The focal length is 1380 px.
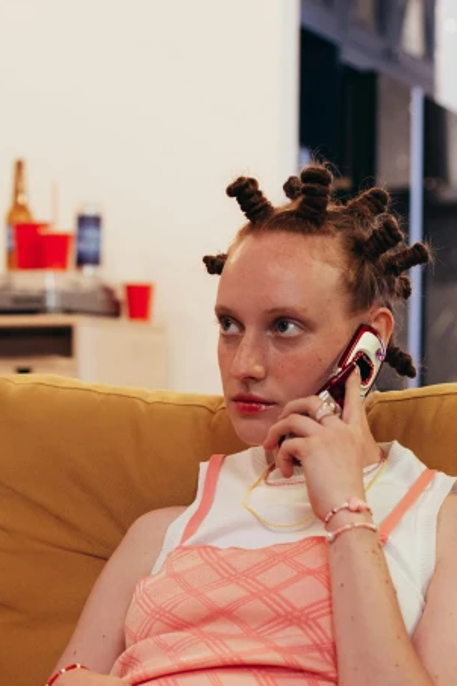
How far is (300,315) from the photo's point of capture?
1558 mm

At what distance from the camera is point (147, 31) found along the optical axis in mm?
4366

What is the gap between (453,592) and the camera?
4.60 feet

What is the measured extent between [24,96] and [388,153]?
1.36 m

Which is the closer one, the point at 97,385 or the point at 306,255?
the point at 306,255

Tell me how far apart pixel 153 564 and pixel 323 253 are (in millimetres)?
411

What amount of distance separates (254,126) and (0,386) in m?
2.43

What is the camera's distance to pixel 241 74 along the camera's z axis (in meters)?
4.24

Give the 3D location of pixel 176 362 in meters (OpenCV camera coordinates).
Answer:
(-0.16, 0.06, 4.34)

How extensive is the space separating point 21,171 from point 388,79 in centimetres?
148

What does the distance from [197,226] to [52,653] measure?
8.73ft

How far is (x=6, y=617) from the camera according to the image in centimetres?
181

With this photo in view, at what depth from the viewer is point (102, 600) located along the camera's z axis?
159cm

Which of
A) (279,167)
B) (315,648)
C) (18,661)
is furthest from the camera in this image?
(279,167)

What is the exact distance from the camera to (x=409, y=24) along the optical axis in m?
5.74

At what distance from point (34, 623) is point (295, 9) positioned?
2.89 m

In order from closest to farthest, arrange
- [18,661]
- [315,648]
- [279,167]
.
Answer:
[315,648]
[18,661]
[279,167]

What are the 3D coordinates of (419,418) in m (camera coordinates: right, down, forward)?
(0.24, 0.09, 1.71)

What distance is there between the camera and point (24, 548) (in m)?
1.83

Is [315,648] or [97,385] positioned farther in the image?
[97,385]

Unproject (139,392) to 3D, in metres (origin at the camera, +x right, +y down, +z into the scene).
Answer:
(-0.12, 0.07, 1.90)

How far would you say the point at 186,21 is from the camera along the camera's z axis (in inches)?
170
